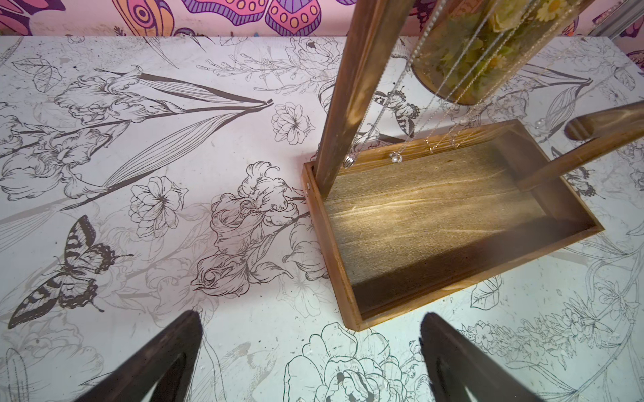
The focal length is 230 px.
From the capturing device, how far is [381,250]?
242mm

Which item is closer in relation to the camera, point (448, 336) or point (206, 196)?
point (448, 336)

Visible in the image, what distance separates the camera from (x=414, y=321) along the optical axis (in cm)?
22.0

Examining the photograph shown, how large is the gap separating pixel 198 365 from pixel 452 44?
1.461ft

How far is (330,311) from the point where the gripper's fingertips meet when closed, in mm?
131

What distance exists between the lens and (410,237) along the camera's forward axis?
0.825ft

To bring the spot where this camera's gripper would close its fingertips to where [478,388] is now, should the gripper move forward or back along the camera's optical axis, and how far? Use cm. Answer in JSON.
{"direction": "back", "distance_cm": 2.6}

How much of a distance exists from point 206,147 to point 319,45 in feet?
0.808

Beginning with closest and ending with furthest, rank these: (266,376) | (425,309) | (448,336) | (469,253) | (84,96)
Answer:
(448,336)
(266,376)
(425,309)
(469,253)
(84,96)

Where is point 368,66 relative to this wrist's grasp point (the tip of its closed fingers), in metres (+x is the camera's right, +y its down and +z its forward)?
(0.027, -0.109, 0.014)

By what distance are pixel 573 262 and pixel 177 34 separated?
2.029 ft

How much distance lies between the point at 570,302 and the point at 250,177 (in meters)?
0.378

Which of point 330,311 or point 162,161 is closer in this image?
point 330,311

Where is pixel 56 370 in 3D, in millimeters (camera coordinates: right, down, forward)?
(-196, 125, 173)

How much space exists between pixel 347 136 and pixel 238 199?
14.4 centimetres

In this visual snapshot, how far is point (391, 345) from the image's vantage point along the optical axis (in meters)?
0.209

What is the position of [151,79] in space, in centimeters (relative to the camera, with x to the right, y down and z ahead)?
(-21.0, -14.4, 29.6)

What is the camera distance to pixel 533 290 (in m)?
0.249

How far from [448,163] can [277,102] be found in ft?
0.797

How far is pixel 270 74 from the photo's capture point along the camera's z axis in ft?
1.075

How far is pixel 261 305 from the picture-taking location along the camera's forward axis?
0.209 metres

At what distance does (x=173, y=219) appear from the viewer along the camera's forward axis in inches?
9.02

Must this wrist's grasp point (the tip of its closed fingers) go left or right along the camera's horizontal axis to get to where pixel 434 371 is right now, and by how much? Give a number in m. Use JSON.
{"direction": "right", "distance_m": 0.050}

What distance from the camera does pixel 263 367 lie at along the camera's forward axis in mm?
191

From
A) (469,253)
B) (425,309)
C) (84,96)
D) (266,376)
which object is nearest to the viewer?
(266,376)

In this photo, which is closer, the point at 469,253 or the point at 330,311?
the point at 330,311

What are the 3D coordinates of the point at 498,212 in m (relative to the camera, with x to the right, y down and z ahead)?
(0.232, 0.019, 0.279)
